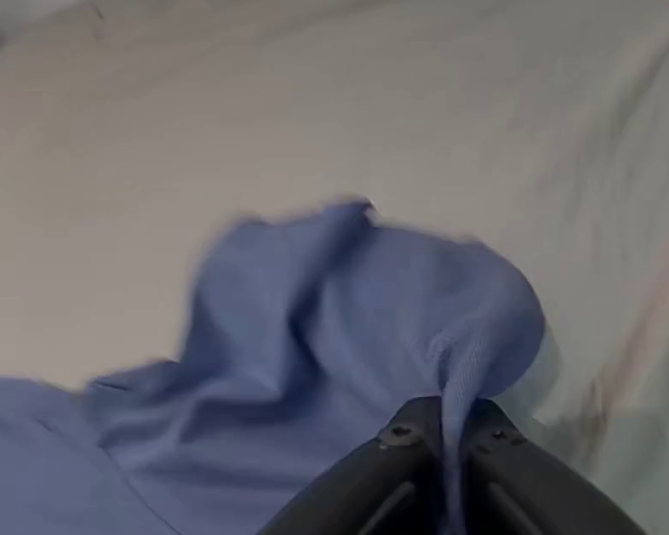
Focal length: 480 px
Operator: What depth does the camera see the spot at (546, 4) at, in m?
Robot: 0.369 meters
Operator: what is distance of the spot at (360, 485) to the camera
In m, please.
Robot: 0.077 meters
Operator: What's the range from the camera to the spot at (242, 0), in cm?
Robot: 61.3 centimeters
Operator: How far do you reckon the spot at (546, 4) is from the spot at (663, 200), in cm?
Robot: 27.7 centimeters
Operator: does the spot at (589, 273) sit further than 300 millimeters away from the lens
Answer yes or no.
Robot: no
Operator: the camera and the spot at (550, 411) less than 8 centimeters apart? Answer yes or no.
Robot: no
